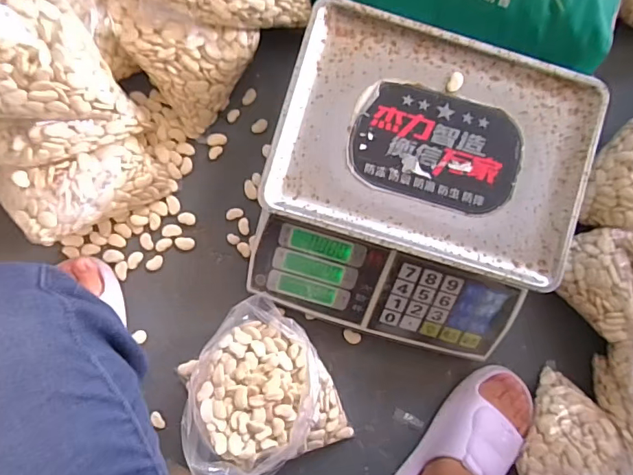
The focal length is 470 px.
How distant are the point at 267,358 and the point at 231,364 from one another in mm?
41

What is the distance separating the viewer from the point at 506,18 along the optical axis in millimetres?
522

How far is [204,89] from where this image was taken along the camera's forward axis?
21.82 inches

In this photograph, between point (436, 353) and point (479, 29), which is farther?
point (436, 353)

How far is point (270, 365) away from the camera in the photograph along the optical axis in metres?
0.55

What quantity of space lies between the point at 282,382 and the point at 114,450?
311 millimetres

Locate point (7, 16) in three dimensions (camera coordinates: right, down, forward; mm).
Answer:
(-285, -204, 441)

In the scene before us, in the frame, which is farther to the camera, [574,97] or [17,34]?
[574,97]

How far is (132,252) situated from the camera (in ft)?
1.97

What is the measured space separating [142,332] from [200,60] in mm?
336

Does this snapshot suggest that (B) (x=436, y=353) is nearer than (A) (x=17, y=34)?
No

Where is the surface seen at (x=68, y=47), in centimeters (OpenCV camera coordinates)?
(-23.3, -17.9, 44.8)

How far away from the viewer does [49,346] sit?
0.23 m

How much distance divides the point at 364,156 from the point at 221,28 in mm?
224

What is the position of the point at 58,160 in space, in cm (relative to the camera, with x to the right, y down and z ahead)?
(-28.4, -8.4, 52.4)

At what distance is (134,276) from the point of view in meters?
0.60

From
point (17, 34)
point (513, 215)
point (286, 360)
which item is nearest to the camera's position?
point (17, 34)

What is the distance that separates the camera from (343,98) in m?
0.51

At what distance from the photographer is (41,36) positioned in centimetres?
44.1

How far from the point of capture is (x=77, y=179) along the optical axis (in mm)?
528

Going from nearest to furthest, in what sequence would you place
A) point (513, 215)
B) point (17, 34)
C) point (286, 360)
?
1. point (17, 34)
2. point (513, 215)
3. point (286, 360)

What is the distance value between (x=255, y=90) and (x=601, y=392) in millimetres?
587

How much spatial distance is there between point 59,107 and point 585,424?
682mm
